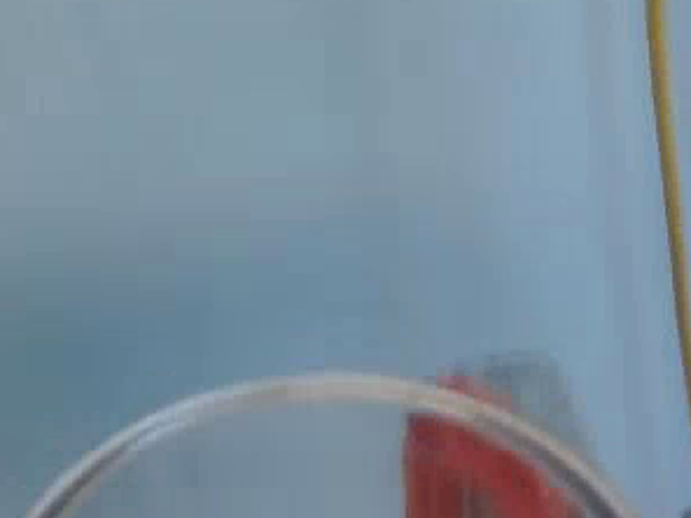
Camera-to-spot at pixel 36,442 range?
109.0 cm
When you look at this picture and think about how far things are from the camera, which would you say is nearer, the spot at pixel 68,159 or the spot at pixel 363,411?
the spot at pixel 363,411
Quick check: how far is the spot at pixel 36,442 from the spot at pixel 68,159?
22.7 cm
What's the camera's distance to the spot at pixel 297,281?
106.6 cm
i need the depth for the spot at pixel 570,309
109.1 cm
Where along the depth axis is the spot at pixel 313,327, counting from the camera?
107.6 cm
